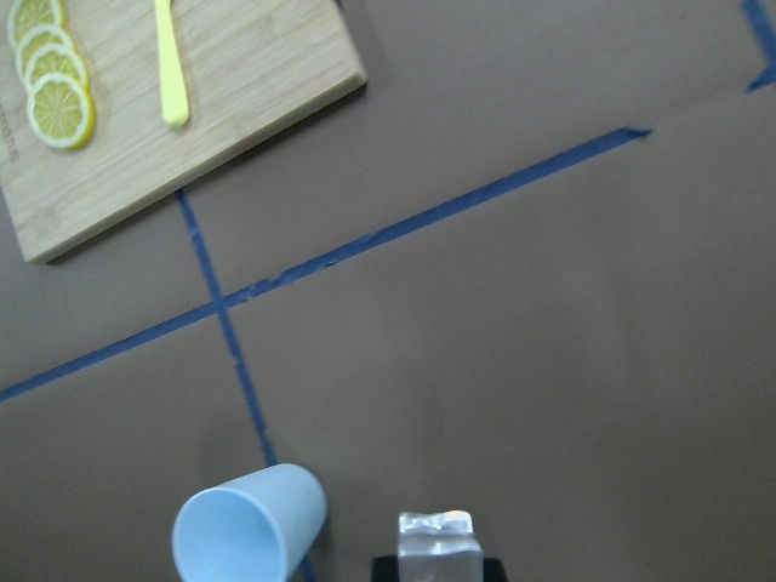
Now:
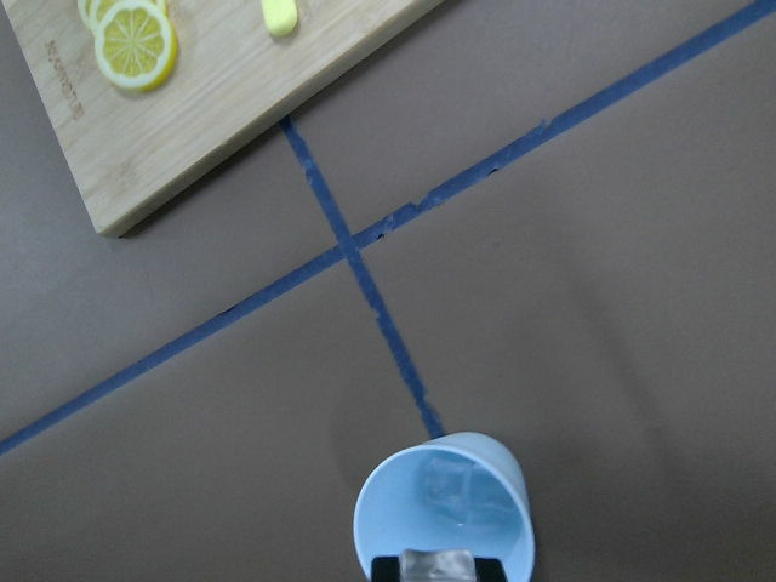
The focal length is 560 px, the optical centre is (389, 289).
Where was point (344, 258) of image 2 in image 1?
[215, 313]
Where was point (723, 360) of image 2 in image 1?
[470, 437]
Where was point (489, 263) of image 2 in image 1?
[319, 336]
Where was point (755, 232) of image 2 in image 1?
[505, 346]
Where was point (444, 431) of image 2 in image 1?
[276, 459]
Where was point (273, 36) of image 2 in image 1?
[169, 125]
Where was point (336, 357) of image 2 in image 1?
[203, 390]
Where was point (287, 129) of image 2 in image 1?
[181, 199]
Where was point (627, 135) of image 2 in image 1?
[427, 254]
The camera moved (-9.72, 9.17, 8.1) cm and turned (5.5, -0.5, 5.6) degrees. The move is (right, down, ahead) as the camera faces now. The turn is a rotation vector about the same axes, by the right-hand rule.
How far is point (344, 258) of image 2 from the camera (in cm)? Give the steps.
In image 1: (215, 313)
Lens distortion: small
Corrected for the turn = (215, 313) rotated by (-5.5, 0.5, -5.6) degrees = (224, 384)
Parallax in y = 384 − 258 = 126 px
Pixels from centre = 384 − 289 = 95 px
Depth = (focal length × move down − pixels from centre × move ahead) / parallax = (560 × 9.17 − 95 × 8.1) / 126 = (5135.2 − 769.5) / 126 = 4365.7 / 126 = 34.6 cm
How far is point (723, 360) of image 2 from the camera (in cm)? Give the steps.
In image 1: (470, 437)
Lens distortion: small
Corrected for the turn = (470, 437) rotated by (-5.5, 0.5, -5.6) degrees = (495, 487)
Parallax in x = 495 − 723 = -228 px
Pixels from centre = 495 − 389 = 106 px
Depth = (focal length × move right − pixels from centre × move ahead) / parallax = (560 × (-9.72) − 106 × 8.1) / (-228) = (-5443.2 − 858.6) / (-228) = -6301.8 / (-228) = 27.6 cm
